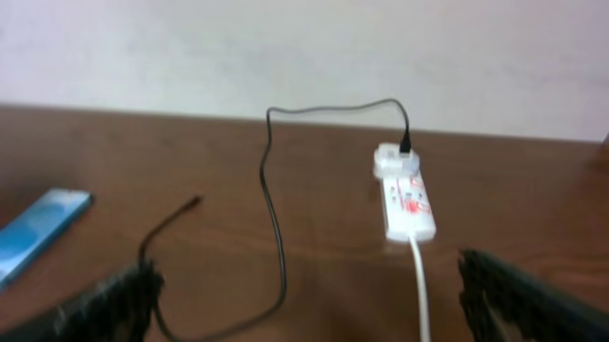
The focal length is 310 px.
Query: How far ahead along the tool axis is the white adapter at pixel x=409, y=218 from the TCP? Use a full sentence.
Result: Ignoring sideways offset, the white adapter at pixel x=409, y=218 is ahead of the fingertips along the tool axis by 280 mm.
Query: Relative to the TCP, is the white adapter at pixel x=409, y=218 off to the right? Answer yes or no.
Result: yes
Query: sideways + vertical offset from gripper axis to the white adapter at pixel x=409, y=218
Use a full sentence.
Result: In the gripper's frame, pointing the fingers straight at the white adapter at pixel x=409, y=218 calls for a shift of 143 mm right and 161 mm down.
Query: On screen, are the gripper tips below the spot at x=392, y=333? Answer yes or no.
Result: No.
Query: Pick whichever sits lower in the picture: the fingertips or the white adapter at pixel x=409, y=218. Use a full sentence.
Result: The fingertips are lower in the picture.
